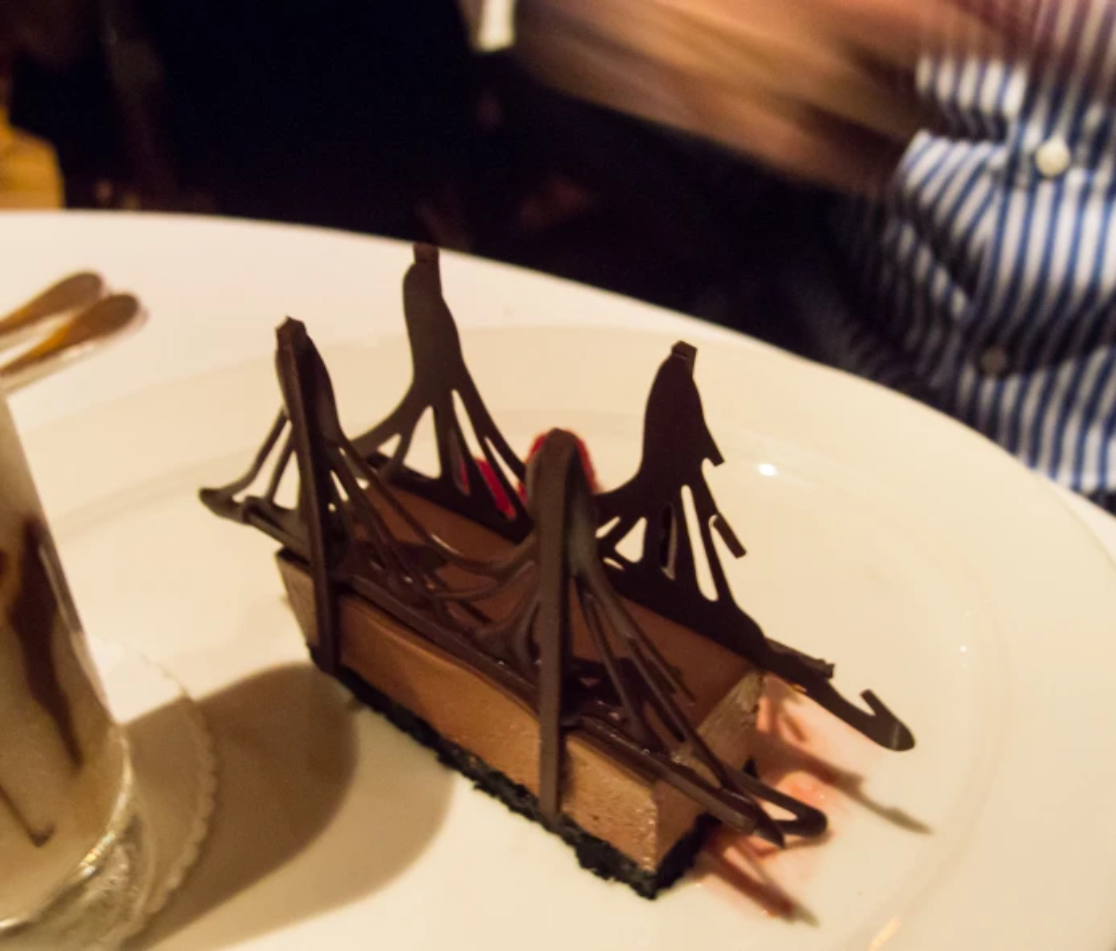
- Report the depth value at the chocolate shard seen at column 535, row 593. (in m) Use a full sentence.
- The chocolate shard seen at column 535, row 593 has a depth from the camera of 0.257 metres.
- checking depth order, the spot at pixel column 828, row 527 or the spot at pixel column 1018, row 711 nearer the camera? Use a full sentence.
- In the comparison between the spot at pixel column 828, row 527 and the spot at pixel column 1018, row 711, the closer to the camera is the spot at pixel column 1018, row 711.
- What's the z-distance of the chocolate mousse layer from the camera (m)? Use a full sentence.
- The range from the camera to the chocolate mousse layer is 0.272 metres.
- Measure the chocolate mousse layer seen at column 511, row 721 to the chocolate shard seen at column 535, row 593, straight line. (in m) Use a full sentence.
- A straight line from the chocolate mousse layer seen at column 511, row 721 to the chocolate shard seen at column 535, row 593 would be 0.027 metres long.
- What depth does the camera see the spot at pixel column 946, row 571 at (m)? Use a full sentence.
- The estimated depth of the spot at pixel column 946, row 571 from the camera is 0.310 metres.
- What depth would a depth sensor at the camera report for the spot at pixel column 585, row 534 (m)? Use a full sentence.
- From the lens, the spot at pixel column 585, row 534 is about 0.245 metres away.
